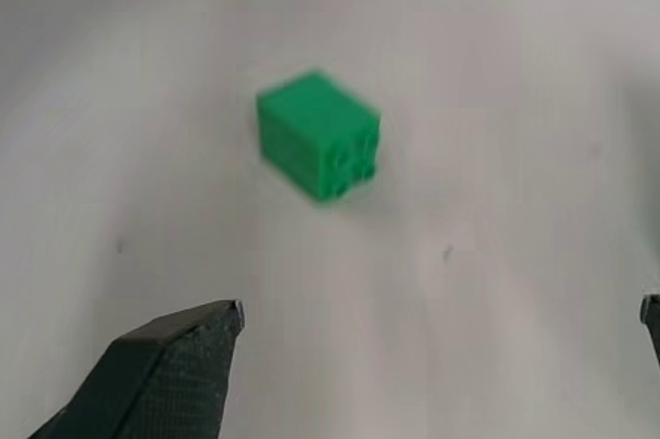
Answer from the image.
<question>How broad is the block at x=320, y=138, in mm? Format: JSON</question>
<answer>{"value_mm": 55}</answer>
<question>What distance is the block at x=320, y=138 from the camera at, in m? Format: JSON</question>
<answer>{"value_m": 0.222}</answer>
